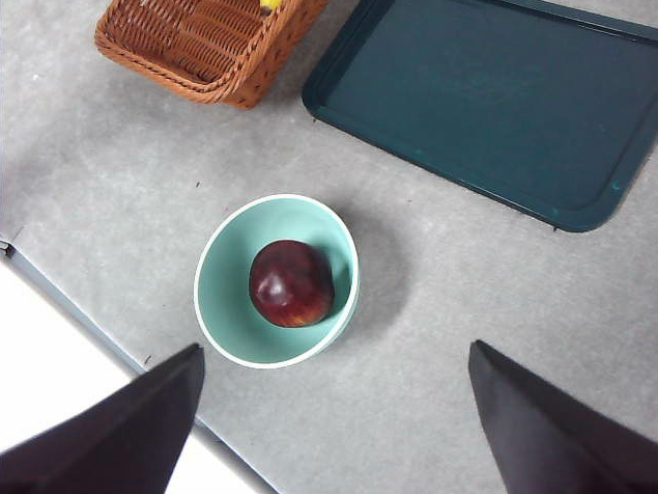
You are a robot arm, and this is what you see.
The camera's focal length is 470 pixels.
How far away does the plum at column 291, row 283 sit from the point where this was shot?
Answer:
30.6cm
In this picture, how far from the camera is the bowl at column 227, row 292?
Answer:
34.5cm
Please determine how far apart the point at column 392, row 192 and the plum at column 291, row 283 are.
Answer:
11.7cm
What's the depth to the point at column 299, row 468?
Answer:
32.4cm
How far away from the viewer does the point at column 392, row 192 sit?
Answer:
36.6cm
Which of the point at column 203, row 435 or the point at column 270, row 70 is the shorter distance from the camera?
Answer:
the point at column 203, row 435
